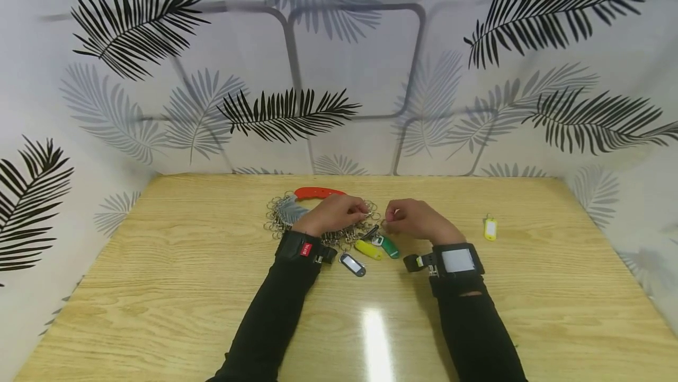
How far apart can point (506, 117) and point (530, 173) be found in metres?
0.20

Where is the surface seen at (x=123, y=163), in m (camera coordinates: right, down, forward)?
(-0.472, -0.068, 0.604)

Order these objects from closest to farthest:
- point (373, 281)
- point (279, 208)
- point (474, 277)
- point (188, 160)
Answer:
1. point (474, 277)
2. point (373, 281)
3. point (279, 208)
4. point (188, 160)

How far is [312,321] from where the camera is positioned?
0.45 metres

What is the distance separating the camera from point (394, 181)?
0.66m

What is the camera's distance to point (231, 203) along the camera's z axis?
624mm

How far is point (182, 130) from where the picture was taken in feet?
1.85

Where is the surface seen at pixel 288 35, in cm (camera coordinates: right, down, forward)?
(-7.2, -25.3, 40.1)

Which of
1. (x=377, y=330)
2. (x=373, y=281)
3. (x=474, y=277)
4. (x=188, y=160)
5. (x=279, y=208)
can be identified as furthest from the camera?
(x=188, y=160)

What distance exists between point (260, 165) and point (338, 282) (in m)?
0.36

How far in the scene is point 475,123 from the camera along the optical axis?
21.55 inches

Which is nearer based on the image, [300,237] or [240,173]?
[300,237]

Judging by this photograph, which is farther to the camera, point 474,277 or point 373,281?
point 373,281

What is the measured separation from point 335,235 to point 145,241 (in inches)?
15.36

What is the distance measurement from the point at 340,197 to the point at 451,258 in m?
0.21

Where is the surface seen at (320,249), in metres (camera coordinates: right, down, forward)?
(-0.029, 0.107, 0.453)

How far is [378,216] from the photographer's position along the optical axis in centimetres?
58.5

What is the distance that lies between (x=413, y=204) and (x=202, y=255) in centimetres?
41.4

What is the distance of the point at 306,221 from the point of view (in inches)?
17.63

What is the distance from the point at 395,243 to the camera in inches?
20.95

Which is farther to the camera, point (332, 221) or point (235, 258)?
point (235, 258)

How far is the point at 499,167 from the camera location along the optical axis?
64.1 cm

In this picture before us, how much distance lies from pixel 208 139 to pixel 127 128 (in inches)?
5.67
